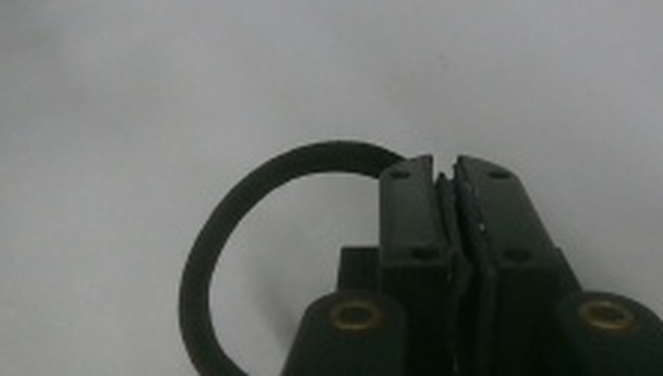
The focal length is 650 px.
What's the range from the camera to the surface at (40, 243), in m? Return JSON.
Answer: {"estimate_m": 0.165}
What's the 3D distance the surface at (40, 243) to the surface at (109, 195), in m? Return JSON.
Answer: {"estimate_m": 0.020}
The surface at (109, 195) — depth, in m? Return JSON.
Answer: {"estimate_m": 0.170}
For my depth test, please say which of the surface at (243, 243) and the surface at (443, 296) is the farther object. Return JSON.
Answer: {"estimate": "surface at (243, 243)"}
What's the spatial distance between the surface at (443, 296) and the surface at (243, 243), in m? Return JSON.
Answer: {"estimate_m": 0.088}
What is the range offset of the surface at (94, 19) behind the surface at (347, 141), in m? Return JSON.
Answer: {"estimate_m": 0.042}
For this image, determine the depth of the surface at (347, 91). In m, please. Return JSON.
Answer: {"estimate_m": 0.177}
